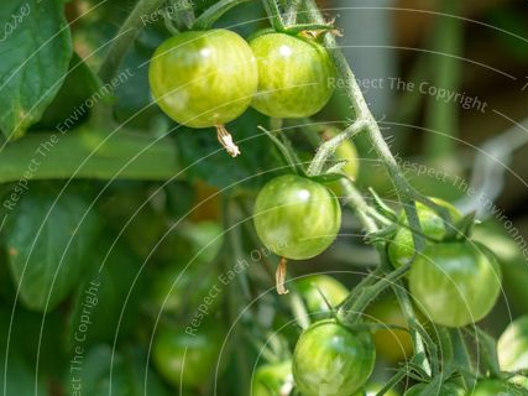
the green cherry tomato at (x=203, y=77) width: 2.4 centimeters.
